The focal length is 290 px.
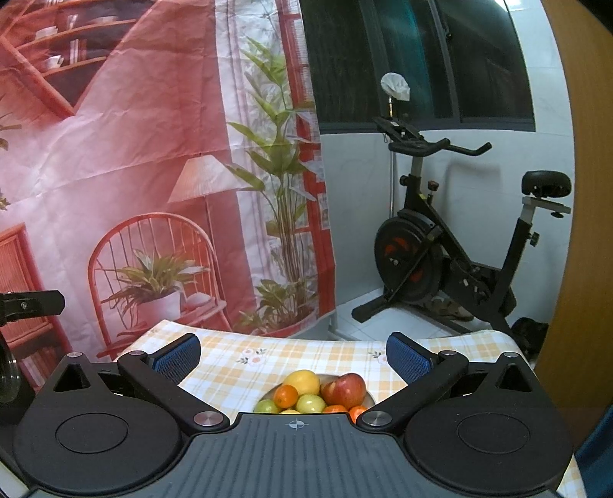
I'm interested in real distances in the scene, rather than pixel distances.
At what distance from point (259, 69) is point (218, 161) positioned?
368 mm

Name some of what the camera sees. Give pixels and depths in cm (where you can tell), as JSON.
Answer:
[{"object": "orange wall", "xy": [590, 230]}, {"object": "lemon", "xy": [303, 382], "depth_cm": 42.7}, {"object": "checked tablecloth", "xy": [268, 360], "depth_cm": 57.2}, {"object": "red apple", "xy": [345, 390], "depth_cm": 38.9}, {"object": "bowl", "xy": [370, 398], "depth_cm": 39.7}]

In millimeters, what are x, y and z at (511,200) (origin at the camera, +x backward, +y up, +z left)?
(-1001, 307, -996)

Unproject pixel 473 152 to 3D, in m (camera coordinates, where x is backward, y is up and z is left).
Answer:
(-1.052, 0.533, -0.829)

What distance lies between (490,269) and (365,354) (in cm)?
76.7

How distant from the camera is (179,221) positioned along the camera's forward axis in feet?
2.541

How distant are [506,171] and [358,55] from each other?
3.893 ft

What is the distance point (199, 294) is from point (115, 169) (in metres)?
0.460

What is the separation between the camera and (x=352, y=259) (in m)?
1.623

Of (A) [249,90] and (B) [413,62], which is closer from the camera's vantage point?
(A) [249,90]

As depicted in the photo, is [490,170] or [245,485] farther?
[490,170]

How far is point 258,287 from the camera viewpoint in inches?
39.69

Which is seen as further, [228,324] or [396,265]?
[396,265]

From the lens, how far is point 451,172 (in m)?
1.270

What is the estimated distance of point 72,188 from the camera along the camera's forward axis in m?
0.554

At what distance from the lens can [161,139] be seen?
0.680 metres

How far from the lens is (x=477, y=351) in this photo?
472 millimetres

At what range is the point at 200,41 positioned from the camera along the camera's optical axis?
25.51 inches
